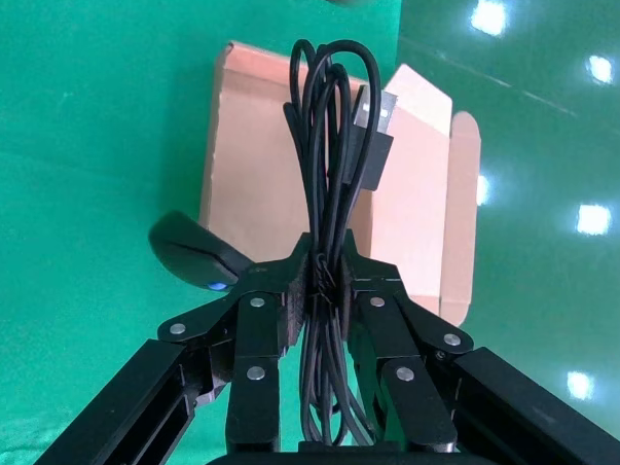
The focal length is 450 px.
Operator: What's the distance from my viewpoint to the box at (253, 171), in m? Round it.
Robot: Close to 0.48 metres.
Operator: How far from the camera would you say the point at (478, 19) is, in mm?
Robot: Roughly 686 millimetres.
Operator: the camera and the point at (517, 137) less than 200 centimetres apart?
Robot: yes
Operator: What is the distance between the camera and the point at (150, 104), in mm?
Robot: 441 millimetres or so.
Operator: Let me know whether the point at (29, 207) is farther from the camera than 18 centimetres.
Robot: yes
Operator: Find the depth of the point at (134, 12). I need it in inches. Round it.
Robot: 17 inches from the camera.
